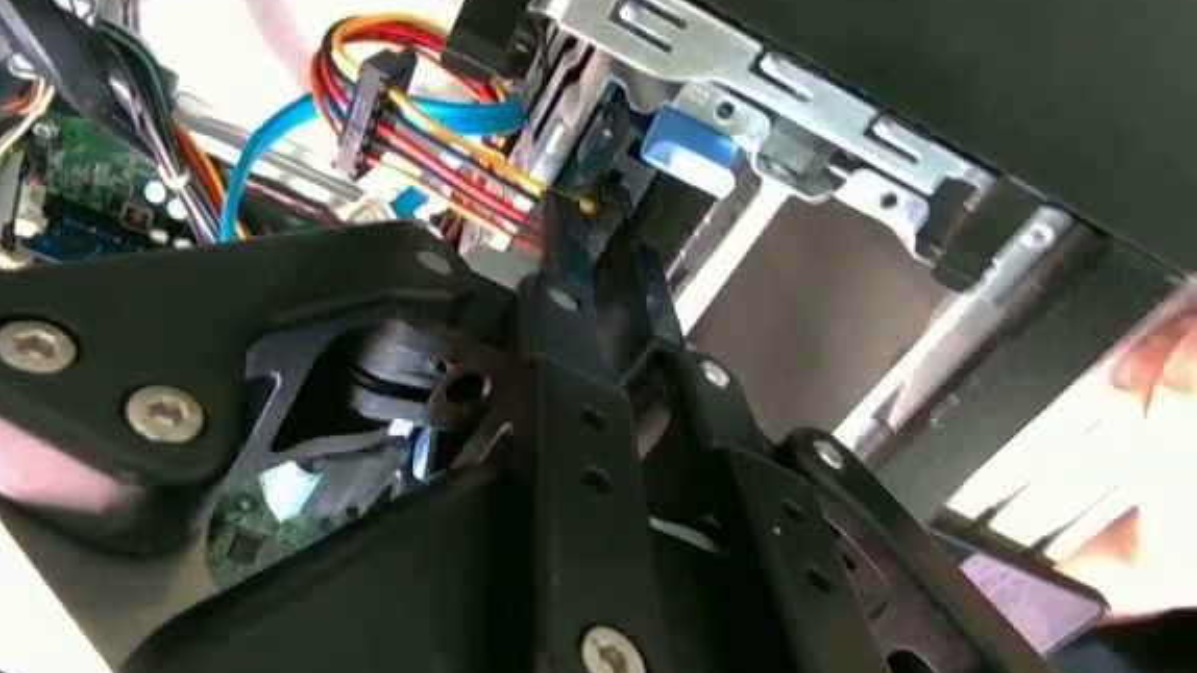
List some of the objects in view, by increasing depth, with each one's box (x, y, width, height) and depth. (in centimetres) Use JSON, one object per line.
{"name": "blue plastic latch", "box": [640, 106, 100, 92], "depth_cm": 14.1}
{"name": "black wire connector", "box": [336, 50, 81, 129], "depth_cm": 14.9}
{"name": "colorful wire bundle", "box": [221, 15, 323, 227], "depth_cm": 15.3}
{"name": "colorful wire bundle", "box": [98, 23, 129, 221], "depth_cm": 22.9}
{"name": "blue plastic latch", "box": [392, 188, 36, 31], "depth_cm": 26.7}
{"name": "green circuit board", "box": [33, 115, 123, 114], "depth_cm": 30.3}

